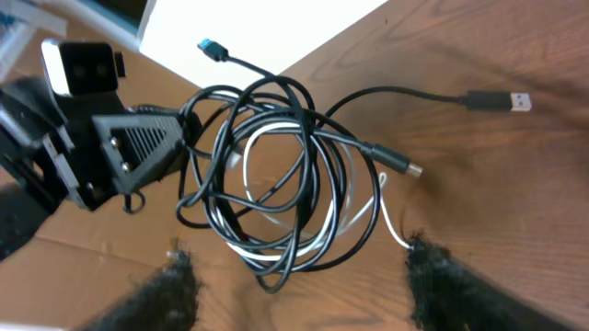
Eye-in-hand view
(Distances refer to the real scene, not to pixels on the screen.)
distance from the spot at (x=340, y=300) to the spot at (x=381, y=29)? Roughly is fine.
0.44 meters.
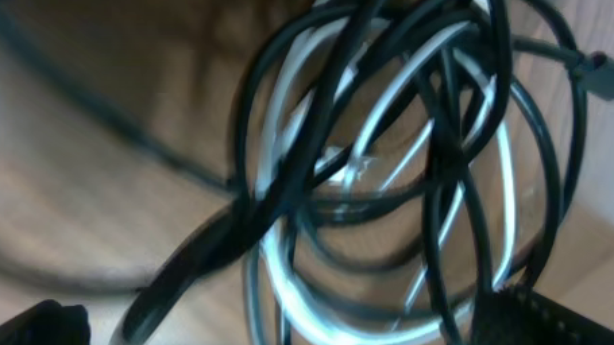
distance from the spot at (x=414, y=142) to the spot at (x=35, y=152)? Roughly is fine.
0.15 meters.
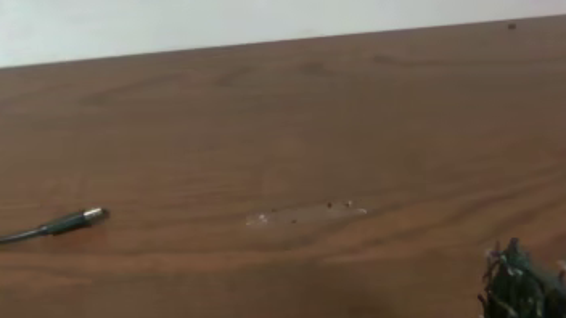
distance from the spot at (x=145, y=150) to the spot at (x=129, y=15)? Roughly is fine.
0.21 meters.
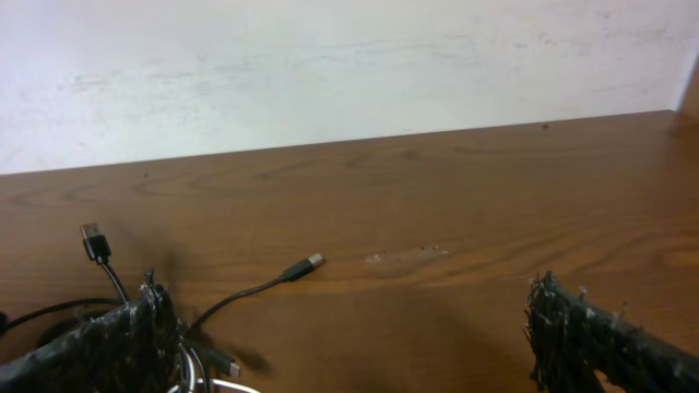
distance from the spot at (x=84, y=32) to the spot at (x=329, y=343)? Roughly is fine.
0.57 meters.
